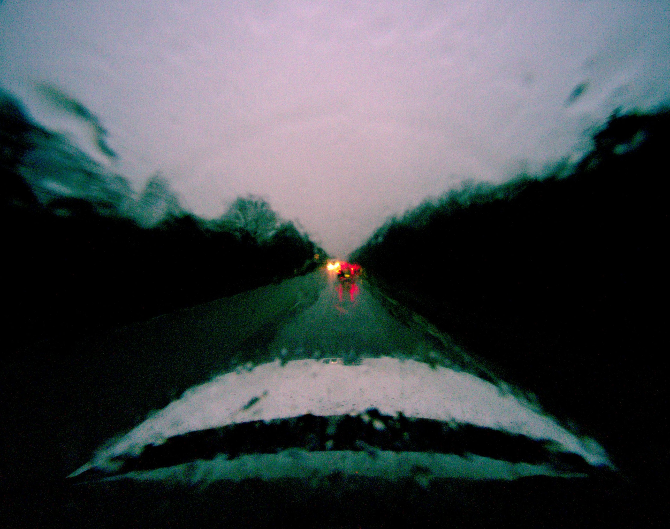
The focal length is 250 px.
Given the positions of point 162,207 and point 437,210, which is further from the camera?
point 437,210

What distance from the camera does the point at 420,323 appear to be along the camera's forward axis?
256 inches

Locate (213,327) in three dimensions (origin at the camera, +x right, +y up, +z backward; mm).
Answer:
(-3168, -1598, -6311)

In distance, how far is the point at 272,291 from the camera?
14.3 meters

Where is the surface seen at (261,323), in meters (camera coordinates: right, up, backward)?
(-2.08, -1.60, -6.69)

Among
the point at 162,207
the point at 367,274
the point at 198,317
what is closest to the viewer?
the point at 198,317

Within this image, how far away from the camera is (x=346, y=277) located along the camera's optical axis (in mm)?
23363

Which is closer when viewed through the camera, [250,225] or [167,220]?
[167,220]

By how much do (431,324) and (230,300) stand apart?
8407 millimetres

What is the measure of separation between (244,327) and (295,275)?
28422 mm

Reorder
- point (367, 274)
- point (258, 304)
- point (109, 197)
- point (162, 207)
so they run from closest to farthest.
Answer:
point (258, 304)
point (109, 197)
point (162, 207)
point (367, 274)

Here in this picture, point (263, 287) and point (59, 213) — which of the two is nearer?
point (59, 213)

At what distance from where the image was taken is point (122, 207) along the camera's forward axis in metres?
12.1

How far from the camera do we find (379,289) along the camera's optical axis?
1462cm

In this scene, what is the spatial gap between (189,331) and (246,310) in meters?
2.40

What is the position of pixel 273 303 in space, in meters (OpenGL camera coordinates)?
(-2.69, -1.62, -10.11)

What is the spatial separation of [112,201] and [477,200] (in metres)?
19.3

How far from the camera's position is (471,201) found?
51.2 feet

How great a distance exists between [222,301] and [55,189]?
817cm

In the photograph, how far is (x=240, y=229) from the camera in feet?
92.7

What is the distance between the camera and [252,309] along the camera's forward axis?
902 cm

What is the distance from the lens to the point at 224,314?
8.02 m

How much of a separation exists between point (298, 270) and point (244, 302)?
948 inches
